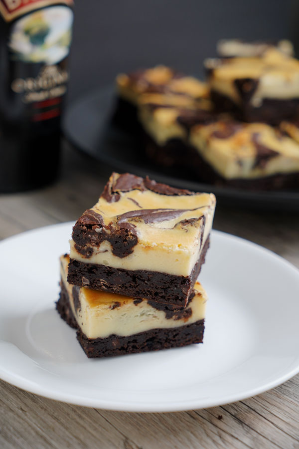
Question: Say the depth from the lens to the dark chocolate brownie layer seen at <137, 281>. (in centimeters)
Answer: 36.3

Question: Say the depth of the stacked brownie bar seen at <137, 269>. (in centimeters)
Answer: 36.2

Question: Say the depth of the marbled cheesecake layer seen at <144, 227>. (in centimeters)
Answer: 36.0

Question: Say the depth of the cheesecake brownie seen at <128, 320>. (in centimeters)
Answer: 36.6

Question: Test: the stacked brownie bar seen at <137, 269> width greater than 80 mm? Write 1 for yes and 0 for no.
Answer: 0

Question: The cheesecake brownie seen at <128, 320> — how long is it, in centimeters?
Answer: 6.3

